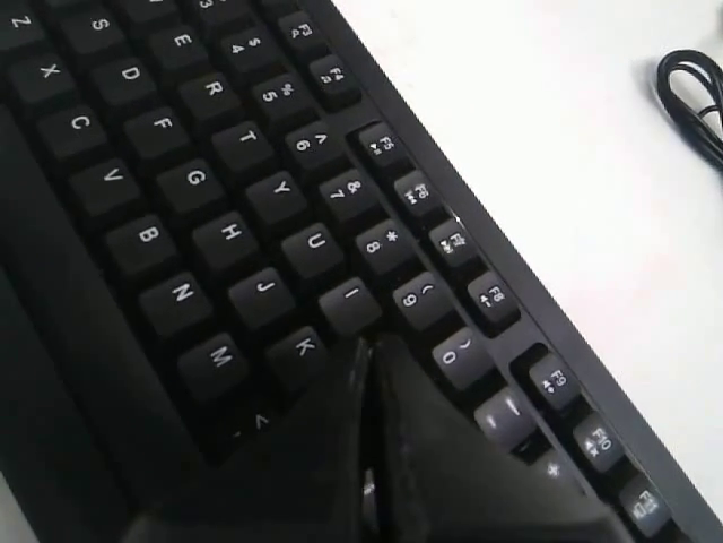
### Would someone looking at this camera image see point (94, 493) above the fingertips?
no

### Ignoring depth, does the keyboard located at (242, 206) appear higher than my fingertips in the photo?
yes

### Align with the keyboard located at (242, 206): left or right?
left

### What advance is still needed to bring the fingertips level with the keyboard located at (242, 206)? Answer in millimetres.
52 millimetres

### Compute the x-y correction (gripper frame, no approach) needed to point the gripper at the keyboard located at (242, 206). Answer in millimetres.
35 millimetres to the left; 29 millimetres up

